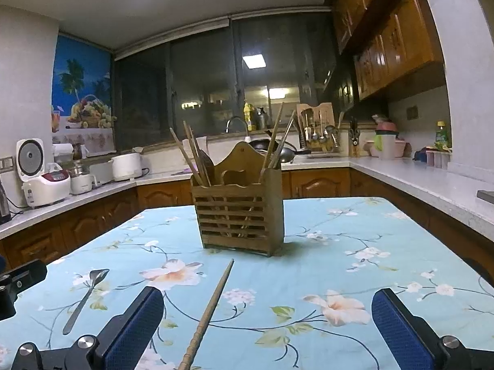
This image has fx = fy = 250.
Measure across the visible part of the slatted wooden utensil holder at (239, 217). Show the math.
Actual size: about 18.6 cm
Edges: (234, 147), (240, 249)
Size in pixels = sqrt((240 - 234)^2 + (249 - 147)^2) = 102 px
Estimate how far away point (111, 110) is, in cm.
206.7
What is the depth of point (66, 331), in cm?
20.7
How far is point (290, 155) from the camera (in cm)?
156.1
